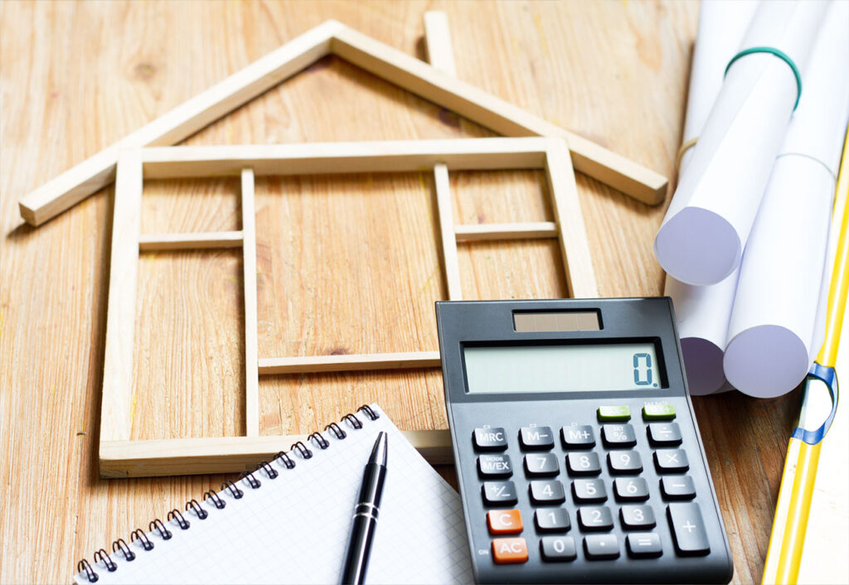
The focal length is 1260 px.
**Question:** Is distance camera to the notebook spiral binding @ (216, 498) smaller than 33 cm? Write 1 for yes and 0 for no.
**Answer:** 0

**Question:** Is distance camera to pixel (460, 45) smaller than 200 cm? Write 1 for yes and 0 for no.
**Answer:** 1

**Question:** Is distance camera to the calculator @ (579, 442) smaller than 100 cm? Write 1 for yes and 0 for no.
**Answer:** 1

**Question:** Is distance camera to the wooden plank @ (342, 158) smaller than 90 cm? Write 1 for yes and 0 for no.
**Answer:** 1

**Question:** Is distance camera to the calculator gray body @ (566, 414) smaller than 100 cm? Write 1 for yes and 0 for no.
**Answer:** 1

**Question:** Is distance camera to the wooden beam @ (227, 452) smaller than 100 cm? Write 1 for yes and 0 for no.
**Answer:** 1

